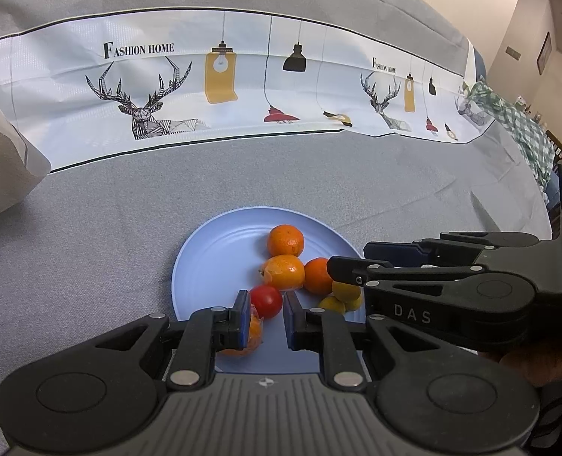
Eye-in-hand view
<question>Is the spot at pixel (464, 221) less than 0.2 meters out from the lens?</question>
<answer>nope</answer>
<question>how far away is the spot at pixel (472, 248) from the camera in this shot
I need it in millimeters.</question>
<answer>153 millimeters</answer>
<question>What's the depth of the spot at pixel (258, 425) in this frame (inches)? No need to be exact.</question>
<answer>2 inches</answer>
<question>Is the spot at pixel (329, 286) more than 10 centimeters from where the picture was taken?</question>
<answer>yep</answer>
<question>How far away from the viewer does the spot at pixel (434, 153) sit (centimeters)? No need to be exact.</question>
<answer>66 centimeters</answer>
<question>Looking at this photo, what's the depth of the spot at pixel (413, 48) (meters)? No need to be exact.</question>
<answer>0.65 meters</answer>
